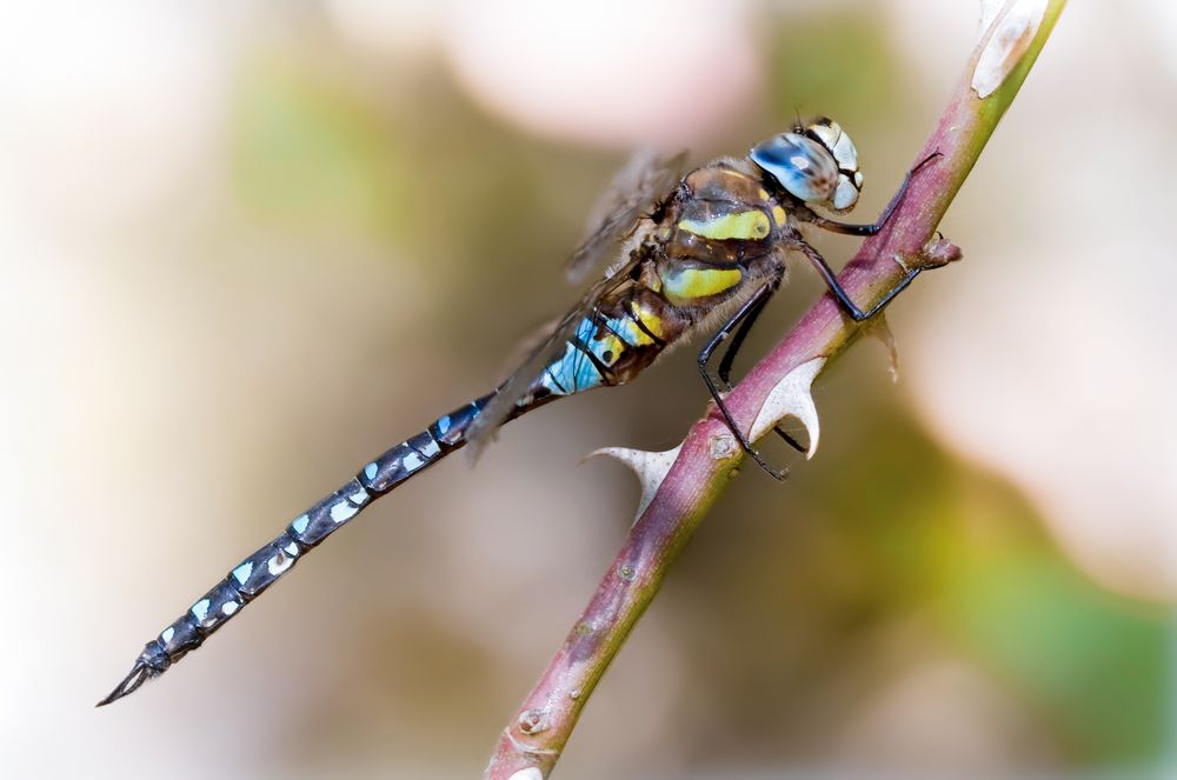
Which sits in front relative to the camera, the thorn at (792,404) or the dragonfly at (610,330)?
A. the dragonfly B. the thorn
B.
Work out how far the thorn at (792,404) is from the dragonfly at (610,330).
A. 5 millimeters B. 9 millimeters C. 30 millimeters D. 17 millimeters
C.
